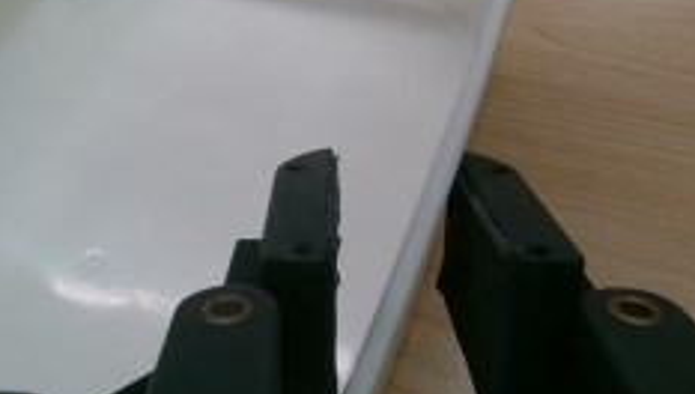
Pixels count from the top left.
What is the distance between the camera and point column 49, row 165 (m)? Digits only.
0.217
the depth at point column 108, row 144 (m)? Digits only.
0.219
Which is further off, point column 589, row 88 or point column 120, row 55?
point column 120, row 55
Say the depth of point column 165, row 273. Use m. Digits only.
0.192
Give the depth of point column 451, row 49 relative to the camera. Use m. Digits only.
0.228
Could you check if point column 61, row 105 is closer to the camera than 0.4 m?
yes
